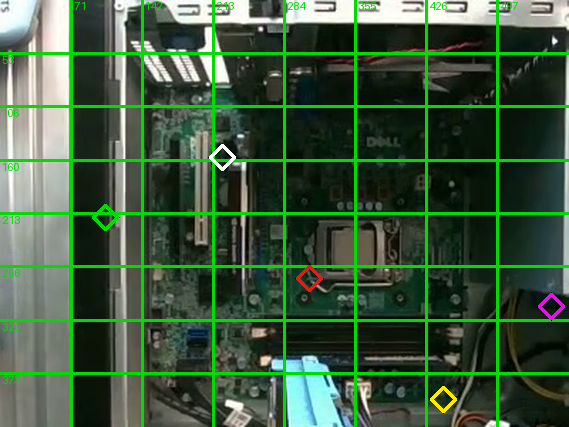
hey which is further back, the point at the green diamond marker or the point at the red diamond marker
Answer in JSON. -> {"value": "point at the red diamond marker"}
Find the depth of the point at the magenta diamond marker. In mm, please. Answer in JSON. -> {"value_mm": 448}
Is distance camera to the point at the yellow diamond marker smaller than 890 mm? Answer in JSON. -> {"value": true}
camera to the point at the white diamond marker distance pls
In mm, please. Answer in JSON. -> {"value_mm": 439}
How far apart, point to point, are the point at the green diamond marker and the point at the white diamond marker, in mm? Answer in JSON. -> {"value_mm": 168}
